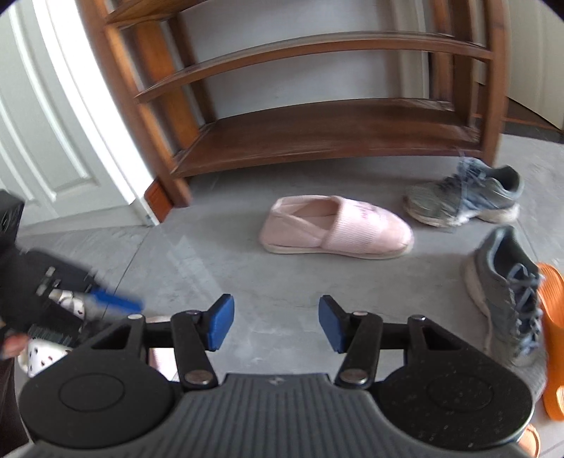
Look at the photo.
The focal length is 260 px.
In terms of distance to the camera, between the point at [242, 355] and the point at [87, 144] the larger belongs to the point at [87, 144].
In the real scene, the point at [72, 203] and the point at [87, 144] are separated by twenty-five centimetres, point to point.
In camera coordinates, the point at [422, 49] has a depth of twenty-six centimetres.
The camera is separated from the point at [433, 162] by fifty centimetres.
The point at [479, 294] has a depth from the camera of twenty-seven centimetres.
